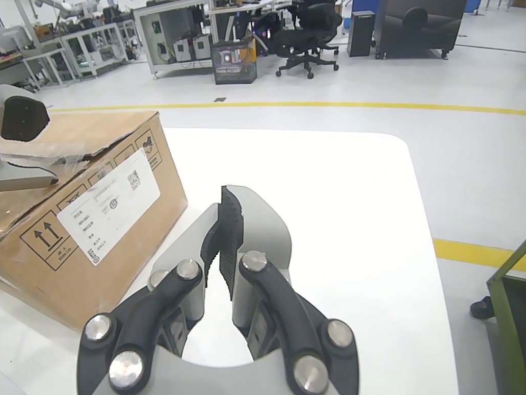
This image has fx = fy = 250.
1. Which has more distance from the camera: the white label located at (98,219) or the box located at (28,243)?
the white label
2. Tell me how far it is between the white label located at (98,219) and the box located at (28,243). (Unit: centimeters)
7.0 centimeters
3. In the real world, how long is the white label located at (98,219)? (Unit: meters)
0.125 meters
